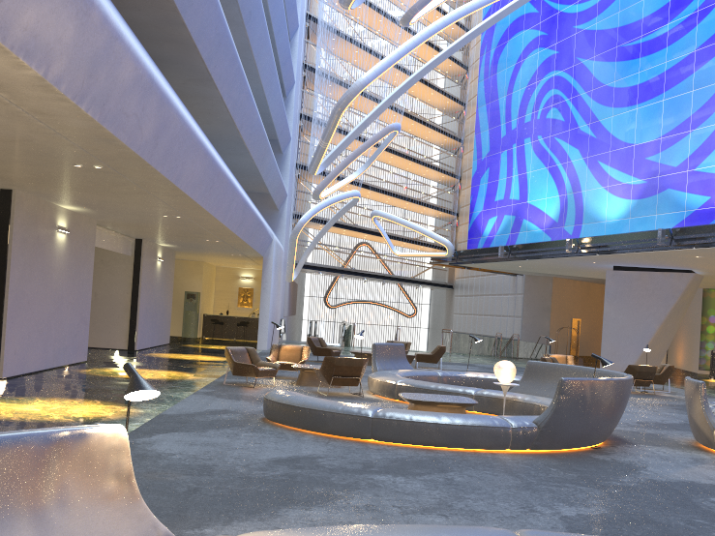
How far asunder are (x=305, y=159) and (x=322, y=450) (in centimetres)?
3609

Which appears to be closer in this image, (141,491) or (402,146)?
(141,491)

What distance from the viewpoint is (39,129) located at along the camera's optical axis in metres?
9.68

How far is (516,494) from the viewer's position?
319 inches

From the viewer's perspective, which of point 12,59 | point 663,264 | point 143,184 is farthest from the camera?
point 663,264

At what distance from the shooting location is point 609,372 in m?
13.5

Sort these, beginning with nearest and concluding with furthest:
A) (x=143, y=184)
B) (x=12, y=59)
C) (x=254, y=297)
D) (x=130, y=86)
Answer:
(x=12, y=59) < (x=130, y=86) < (x=143, y=184) < (x=254, y=297)

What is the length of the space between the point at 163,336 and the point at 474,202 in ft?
58.0

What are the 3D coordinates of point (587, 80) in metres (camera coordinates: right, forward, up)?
(8.80, 33.18, 7.15)

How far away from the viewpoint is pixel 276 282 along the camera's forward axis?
3459 centimetres

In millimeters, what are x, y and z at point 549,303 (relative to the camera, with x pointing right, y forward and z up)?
(10345, 46352, -1919)

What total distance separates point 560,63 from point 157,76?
27.6 meters

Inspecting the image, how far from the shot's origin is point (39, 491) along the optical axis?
3.89m

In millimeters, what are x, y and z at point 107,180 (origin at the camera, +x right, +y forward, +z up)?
(-3946, 13591, 1380)

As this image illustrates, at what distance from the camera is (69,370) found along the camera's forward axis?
18.2 m

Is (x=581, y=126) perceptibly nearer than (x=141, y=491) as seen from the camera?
No

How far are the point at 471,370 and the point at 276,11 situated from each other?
532 inches

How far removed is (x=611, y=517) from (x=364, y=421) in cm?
395

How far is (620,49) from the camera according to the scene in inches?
1234

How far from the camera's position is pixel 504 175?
3882 cm

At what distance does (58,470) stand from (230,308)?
129ft

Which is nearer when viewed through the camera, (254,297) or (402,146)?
(254,297)

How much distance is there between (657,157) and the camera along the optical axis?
94.6 feet
